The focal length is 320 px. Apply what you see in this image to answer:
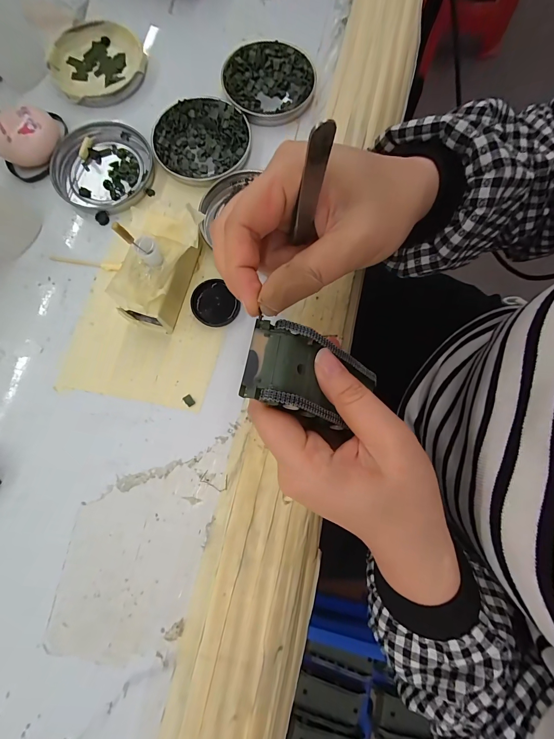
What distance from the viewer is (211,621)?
7.91 inches

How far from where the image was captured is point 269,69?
27.8cm

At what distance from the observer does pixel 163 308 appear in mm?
213

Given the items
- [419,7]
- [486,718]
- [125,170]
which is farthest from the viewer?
[419,7]

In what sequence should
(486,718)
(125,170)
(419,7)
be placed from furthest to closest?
(419,7)
(125,170)
(486,718)

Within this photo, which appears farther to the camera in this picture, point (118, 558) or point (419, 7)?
point (419, 7)

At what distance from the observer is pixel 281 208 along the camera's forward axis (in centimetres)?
15.0

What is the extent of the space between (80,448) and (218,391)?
0.104 meters

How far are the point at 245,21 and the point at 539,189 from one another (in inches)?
11.85

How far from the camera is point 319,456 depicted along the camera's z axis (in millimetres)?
152

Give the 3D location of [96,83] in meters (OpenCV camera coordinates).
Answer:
(-0.159, -0.252, 0.281)

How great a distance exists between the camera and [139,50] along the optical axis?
277 mm

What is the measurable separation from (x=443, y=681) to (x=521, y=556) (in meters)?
0.091

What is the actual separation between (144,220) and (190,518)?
207 mm

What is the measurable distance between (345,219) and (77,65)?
318mm

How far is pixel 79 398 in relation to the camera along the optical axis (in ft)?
0.754

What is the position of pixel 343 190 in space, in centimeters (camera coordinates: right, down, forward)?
(3.1, -8.5, 15.1)

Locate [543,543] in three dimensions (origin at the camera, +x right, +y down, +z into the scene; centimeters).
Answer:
(13.3, 8.7, 15.9)

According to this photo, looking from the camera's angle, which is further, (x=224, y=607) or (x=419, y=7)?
(x=419, y=7)

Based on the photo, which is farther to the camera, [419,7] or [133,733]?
[419,7]

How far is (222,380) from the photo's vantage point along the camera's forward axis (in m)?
0.232

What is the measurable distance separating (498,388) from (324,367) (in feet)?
0.443

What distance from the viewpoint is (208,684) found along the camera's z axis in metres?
0.193
